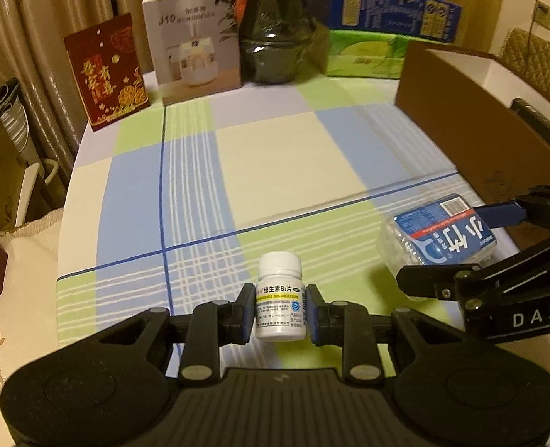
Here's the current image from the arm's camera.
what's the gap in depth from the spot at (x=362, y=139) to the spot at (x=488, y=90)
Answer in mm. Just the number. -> 59
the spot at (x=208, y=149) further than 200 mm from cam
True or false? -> True.
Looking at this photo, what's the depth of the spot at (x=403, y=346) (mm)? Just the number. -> 76
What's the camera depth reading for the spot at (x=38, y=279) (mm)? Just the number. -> 517
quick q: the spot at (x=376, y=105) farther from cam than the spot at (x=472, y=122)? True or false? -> True.
